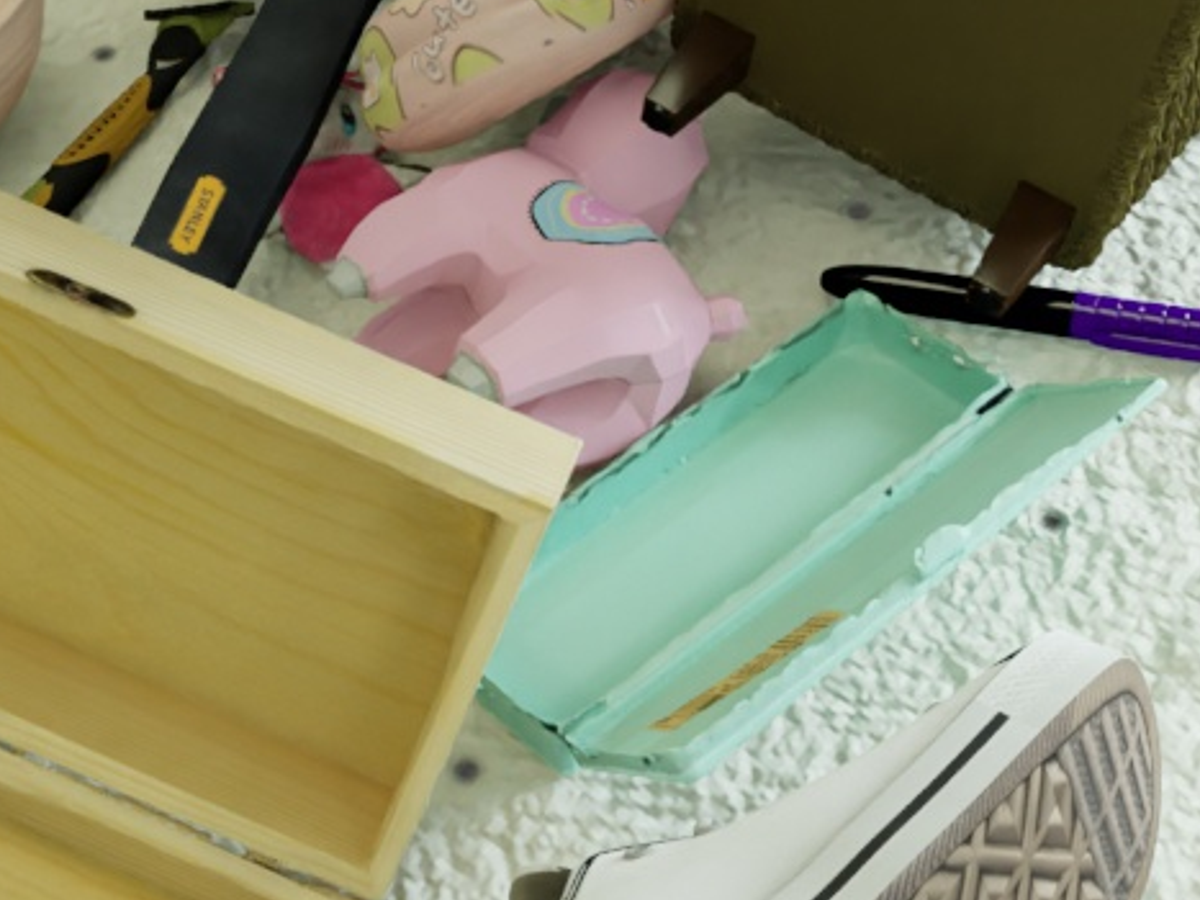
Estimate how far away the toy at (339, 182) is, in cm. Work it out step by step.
Edges: (350, 71), (321, 267)
Actual span ≈ 6.9 cm
Apparent span = sqrt((350 - 321)^2 + (267 - 71)^2) = 198 px
Focal length ≈ 2360 px
Distance = focal length * actual span / apparent span = 2360 * 6.9 / 198 = 82.2 cm
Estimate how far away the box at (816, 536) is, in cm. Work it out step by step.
Edges: (478, 701), (1159, 384)
Actual span ≈ 21.1 cm
Apparent span = sqrt((1159 - 478)^2 + (701 - 384)^2) = 751 px
Distance = focal length * actual span / apparent span = 2360 * 21.1 / 751 = 66.3 cm
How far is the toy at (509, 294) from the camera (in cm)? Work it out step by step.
Edges: (360, 342), (707, 148)
Actual span ≈ 12.6 cm
Apparent span = sqrt((707 - 360)^2 + (342 - 148)^2) = 398 px
Distance = focal length * actual span / apparent span = 2360 * 12.6 / 398 = 74.7 cm
